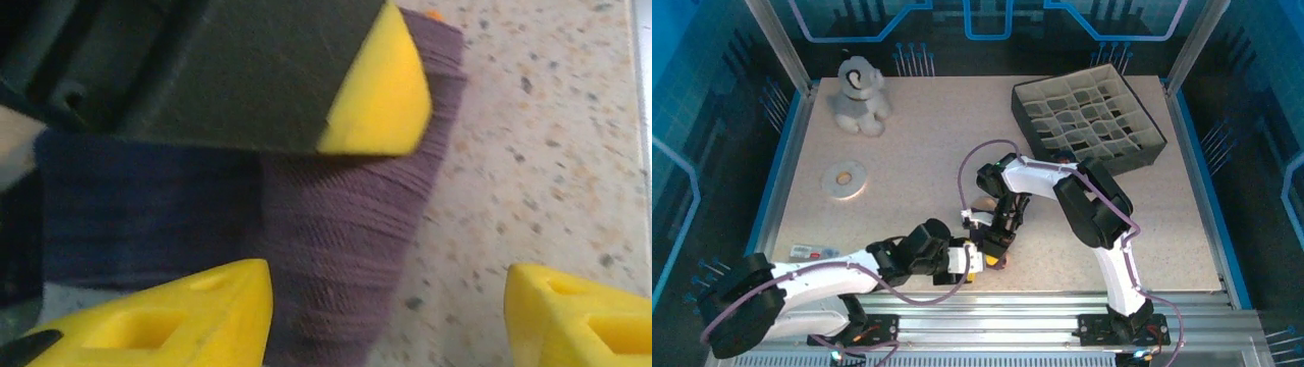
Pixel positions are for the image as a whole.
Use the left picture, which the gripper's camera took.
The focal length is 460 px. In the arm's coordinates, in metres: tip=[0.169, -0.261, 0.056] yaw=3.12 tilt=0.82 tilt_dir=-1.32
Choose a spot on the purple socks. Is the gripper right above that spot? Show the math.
Purple socks: at (345, 226)
Going straight down, the gripper lands at: (430, 281)
Gap right in the picture: about -0.013 m
Gap up in the picture: about 0.014 m
Picture right, in the arm's axes = (cos(yaw), sin(yaw)) = (cos(3.12), sin(3.12)) = (-1.000, 0.022)
Picture up, in the arm's axes = (-sin(yaw), cos(yaw)) = (-0.022, -1.000)
Move = gap right * picture right + gap up * picture up = -0.013 * (-1.000, 0.022) + 0.014 * (-0.022, -1.000) = (0.013, -0.014) m
Target = tip + move = (0.169, -0.261) + (0.013, -0.014) = (0.182, -0.275) m
Distance to move = sqrt(0.013^2 + (-0.014)^2) = 0.019 m
Lined up (within 0.02 m)? 0.019 < 0.02, so yes
